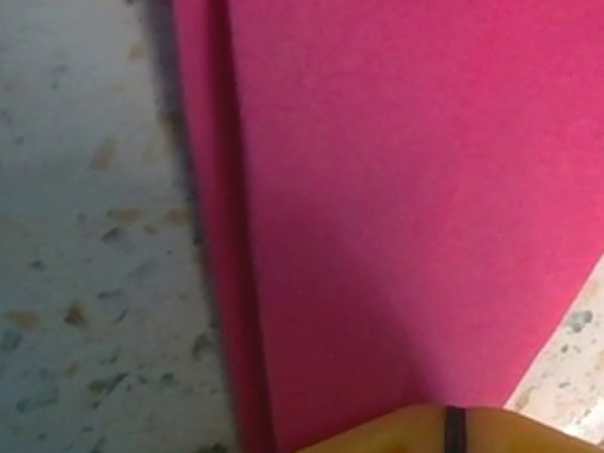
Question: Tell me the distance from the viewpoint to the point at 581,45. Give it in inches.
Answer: 4 inches

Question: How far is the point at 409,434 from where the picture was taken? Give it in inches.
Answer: 3 inches

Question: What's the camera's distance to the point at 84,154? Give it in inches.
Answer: 3 inches

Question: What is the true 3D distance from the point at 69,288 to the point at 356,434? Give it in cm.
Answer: 3 centimeters

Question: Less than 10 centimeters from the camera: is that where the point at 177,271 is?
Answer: Yes

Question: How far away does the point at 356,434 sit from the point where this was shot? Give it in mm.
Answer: 84 millimeters

